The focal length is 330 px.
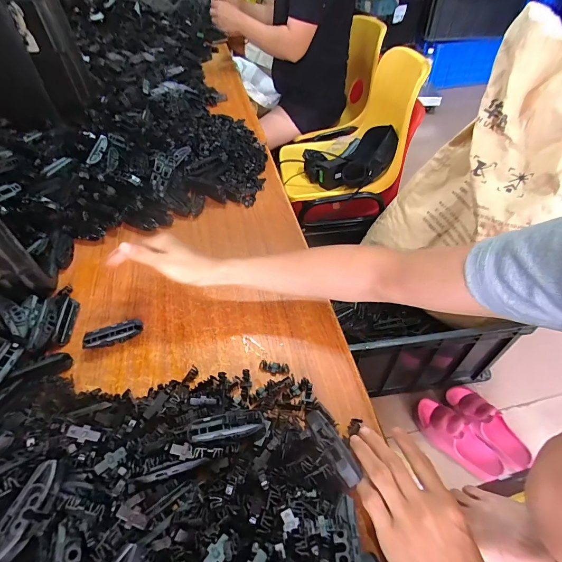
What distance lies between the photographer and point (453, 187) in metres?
0.808

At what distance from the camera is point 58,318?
0.429m

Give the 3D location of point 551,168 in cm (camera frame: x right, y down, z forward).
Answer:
(52.6, -21.9, 63.8)

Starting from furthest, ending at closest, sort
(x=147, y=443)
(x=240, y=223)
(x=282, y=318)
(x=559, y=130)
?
1. (x=559, y=130)
2. (x=240, y=223)
3. (x=282, y=318)
4. (x=147, y=443)

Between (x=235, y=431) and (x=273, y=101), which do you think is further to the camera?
(x=273, y=101)

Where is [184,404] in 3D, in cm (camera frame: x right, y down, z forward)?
(-9.8, 12.6, 33.4)

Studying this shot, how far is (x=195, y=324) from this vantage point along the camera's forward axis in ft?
1.427

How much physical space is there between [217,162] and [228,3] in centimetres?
75.8

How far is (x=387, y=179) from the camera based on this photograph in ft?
3.050

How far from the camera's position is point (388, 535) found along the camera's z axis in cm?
25.9

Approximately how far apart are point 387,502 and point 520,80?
785mm

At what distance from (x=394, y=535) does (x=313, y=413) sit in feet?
0.382

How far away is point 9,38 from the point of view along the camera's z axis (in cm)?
70.9

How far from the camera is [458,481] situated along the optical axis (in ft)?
2.662

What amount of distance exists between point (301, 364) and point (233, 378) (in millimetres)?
82

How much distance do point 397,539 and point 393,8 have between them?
2.900 m

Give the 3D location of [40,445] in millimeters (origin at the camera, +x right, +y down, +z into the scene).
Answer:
(-214, 146, 292)

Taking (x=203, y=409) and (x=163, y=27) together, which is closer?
(x=203, y=409)

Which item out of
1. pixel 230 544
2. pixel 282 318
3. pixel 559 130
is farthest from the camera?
pixel 559 130

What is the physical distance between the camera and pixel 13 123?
2.558 feet

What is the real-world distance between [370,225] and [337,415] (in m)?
0.754

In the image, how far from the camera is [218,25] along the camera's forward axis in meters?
1.063
